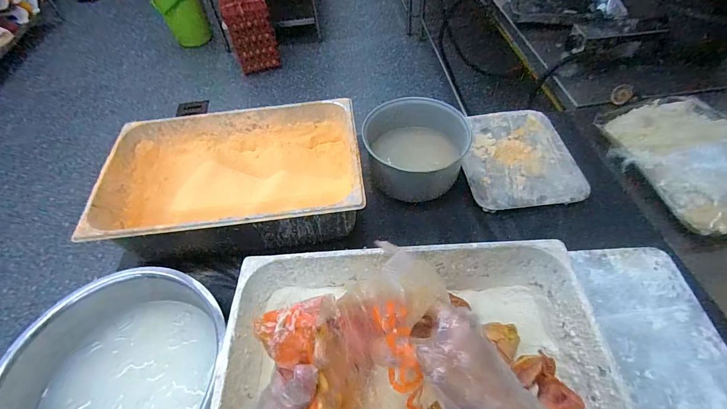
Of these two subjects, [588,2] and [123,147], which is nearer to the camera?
[123,147]

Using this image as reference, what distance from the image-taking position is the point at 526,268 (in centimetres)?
61.0

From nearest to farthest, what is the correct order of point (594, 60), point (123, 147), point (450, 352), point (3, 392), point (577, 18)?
1. point (450, 352)
2. point (3, 392)
3. point (123, 147)
4. point (594, 60)
5. point (577, 18)

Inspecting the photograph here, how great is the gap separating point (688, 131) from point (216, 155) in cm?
106.9

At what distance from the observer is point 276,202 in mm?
863

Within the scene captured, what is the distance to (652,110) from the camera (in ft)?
2.818

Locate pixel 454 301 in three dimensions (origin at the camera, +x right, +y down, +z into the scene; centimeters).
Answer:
(15.5, 16.4, 60.5)

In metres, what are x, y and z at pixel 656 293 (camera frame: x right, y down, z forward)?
(0.516, 0.157, 0.629)

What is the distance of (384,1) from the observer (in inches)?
93.72

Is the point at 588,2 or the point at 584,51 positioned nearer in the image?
the point at 584,51

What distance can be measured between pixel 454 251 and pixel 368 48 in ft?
7.160

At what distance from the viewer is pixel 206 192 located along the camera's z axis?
2.694 feet

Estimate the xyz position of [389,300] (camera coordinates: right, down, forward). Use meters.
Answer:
(0.025, 0.093, 0.348)

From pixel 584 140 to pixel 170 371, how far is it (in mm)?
1033

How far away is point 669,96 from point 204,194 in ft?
3.757

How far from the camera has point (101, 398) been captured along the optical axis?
0.555 m

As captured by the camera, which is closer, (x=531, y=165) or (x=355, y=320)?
(x=355, y=320)

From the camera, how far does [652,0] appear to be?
1.126 meters

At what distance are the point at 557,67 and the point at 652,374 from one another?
34.05 inches

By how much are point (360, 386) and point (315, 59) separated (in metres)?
2.491

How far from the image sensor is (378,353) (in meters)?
0.320

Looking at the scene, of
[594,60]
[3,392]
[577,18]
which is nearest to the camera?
[3,392]

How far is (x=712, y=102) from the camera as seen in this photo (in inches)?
33.83
